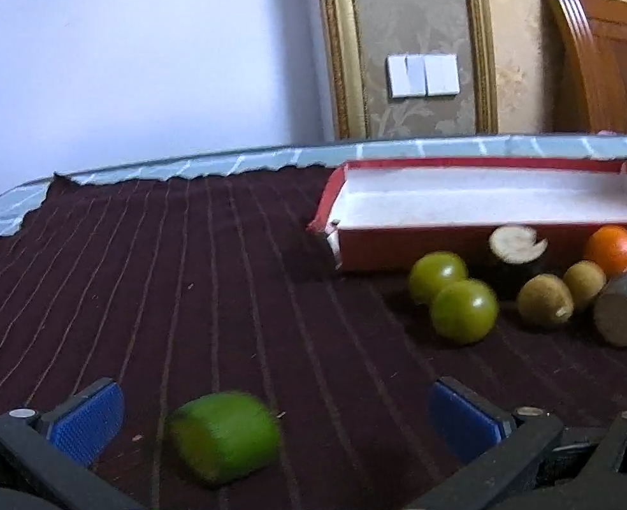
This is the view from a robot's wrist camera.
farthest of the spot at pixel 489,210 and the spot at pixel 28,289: spot at pixel 489,210
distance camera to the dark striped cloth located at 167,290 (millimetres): 286
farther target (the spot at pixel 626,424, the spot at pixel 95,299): spot at pixel 95,299
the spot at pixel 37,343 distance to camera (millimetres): 228
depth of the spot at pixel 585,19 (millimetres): 998
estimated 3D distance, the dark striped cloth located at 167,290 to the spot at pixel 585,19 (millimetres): 1261
